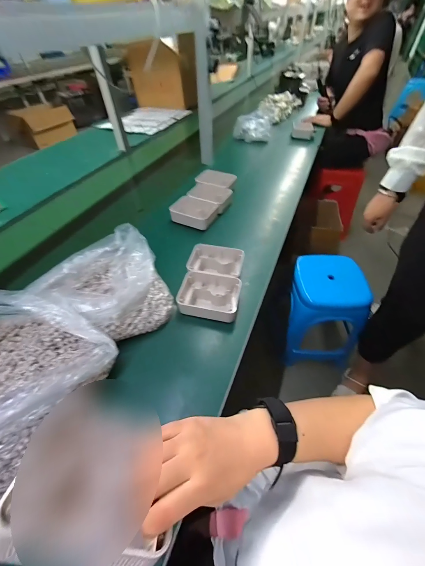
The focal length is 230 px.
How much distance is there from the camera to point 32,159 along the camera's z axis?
95.4 centimetres

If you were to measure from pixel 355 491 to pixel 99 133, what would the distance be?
4.650ft

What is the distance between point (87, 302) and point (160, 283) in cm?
15.3

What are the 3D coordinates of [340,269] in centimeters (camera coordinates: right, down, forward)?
(53.0, -5.7, 96.8)

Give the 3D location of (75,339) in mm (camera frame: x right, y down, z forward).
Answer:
(-239, 99, 408)

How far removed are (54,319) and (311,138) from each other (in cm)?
132.5

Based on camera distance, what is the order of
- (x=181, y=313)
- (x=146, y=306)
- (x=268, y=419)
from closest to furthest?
(x=268, y=419), (x=146, y=306), (x=181, y=313)

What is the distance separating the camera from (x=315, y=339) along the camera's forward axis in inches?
51.97

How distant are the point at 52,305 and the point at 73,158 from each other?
3.221ft

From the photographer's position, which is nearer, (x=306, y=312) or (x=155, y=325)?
(x=155, y=325)

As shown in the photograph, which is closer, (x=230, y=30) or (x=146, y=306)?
(x=146, y=306)

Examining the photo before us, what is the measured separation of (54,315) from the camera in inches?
15.07

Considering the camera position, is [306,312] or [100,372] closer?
[100,372]

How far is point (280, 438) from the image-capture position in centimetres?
23.9

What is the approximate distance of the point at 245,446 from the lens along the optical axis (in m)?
0.225

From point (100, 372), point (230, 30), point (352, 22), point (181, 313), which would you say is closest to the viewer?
point (100, 372)

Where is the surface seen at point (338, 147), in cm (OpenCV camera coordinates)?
(80.2, -86.8, 149.5)

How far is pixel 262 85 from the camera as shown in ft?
7.028

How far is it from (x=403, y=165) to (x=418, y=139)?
0.063m

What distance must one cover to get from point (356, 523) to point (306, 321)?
86.1 centimetres

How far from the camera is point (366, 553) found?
0.457ft

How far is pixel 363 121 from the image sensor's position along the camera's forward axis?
1.360 m

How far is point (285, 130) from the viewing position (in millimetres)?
1377
